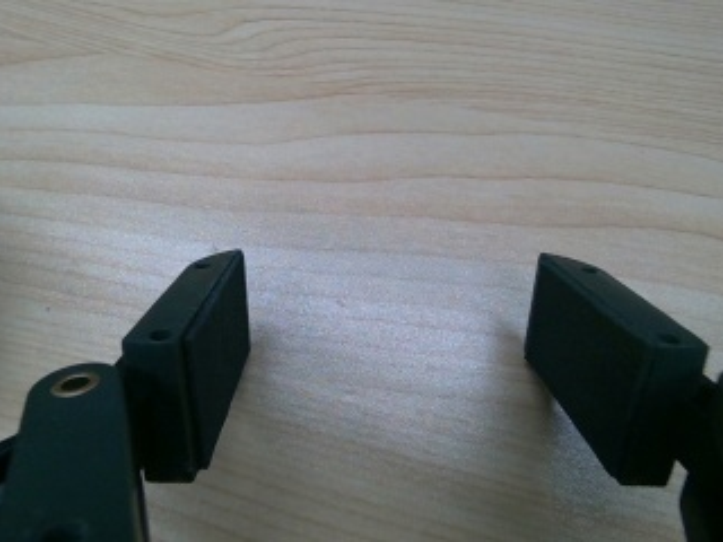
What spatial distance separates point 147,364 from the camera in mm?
64

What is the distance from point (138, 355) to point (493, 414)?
0.242 ft

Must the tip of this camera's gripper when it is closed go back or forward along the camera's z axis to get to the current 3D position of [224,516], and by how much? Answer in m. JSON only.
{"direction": "back", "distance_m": 0.019}

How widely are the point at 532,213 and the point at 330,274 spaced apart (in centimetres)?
5.6

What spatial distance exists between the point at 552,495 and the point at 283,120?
0.115 meters

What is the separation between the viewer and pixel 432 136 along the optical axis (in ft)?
0.460

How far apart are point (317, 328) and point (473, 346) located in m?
0.036

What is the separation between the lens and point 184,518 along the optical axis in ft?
0.305

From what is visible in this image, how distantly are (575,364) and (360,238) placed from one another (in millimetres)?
61

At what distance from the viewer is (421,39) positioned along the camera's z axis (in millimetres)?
159

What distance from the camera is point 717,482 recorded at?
6.2 centimetres

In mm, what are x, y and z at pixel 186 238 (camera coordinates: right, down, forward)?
(-44, -8, 122)

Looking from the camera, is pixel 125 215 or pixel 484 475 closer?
pixel 484 475

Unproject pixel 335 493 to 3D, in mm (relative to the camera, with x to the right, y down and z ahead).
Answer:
(-5, 44, 97)

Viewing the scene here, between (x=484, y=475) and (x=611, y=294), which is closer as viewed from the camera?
(x=611, y=294)

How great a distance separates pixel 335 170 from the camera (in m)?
0.133

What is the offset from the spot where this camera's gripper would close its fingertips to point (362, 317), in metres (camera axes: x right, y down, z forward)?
(-0.006, 0.004, 0.002)

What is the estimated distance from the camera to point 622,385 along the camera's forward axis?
0.070 m

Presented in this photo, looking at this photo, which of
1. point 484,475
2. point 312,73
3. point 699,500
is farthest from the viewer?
point 312,73

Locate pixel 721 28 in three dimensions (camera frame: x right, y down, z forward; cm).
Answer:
(12.2, -8.3, 16.9)

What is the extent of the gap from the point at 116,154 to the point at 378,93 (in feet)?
0.252

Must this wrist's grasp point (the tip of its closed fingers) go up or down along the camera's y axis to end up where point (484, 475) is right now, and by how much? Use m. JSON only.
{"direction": "down", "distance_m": 0.035}

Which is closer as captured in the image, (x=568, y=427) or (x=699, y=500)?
(x=699, y=500)

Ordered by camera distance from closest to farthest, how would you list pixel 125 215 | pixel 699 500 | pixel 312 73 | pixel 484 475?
pixel 699 500 → pixel 484 475 → pixel 125 215 → pixel 312 73

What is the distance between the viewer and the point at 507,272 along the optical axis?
0.399 ft

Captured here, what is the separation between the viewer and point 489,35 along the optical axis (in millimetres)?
161

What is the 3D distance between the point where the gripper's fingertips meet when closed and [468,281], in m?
0.022
